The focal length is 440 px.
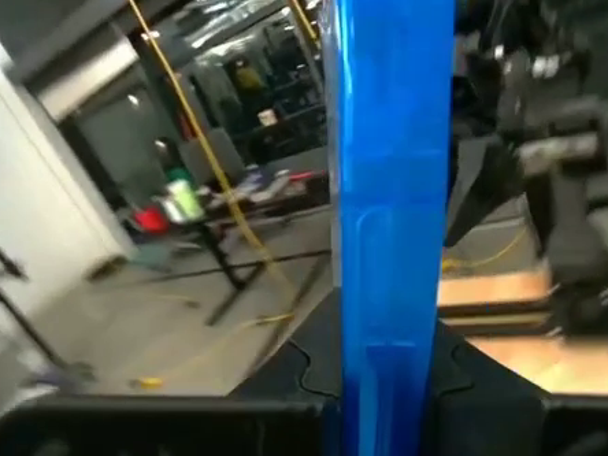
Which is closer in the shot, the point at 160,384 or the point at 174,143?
the point at 160,384

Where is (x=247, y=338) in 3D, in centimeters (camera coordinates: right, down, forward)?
(-36.1, 70.6, 281.2)

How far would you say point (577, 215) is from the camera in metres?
0.63

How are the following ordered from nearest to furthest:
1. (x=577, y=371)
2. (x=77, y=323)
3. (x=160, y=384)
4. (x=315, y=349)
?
(x=315, y=349), (x=577, y=371), (x=160, y=384), (x=77, y=323)

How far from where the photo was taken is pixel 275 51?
3.68 m

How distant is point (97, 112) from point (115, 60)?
0.62 metres

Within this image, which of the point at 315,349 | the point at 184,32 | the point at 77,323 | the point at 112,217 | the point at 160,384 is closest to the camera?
the point at 315,349

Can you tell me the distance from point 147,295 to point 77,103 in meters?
2.07

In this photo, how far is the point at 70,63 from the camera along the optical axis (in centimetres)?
428.9

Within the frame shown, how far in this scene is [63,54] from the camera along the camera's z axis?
4259 millimetres

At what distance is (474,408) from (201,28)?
4178 mm

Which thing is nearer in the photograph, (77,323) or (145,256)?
(77,323)

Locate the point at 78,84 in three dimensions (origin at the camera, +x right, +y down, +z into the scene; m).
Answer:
(-2.222, -1.418, 4.366)

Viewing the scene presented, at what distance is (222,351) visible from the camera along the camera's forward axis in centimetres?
280.2

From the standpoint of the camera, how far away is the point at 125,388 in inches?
112.87

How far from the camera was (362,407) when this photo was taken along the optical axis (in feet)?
0.21

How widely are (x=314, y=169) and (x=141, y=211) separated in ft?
3.96

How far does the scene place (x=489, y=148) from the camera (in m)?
0.32

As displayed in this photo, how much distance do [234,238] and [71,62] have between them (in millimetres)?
2319

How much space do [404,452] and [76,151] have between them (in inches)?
211.55

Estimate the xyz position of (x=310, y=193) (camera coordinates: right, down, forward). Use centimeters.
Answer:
(3.1, -17.2, 225.2)

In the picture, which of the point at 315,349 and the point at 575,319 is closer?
the point at 315,349

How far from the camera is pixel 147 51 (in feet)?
13.18
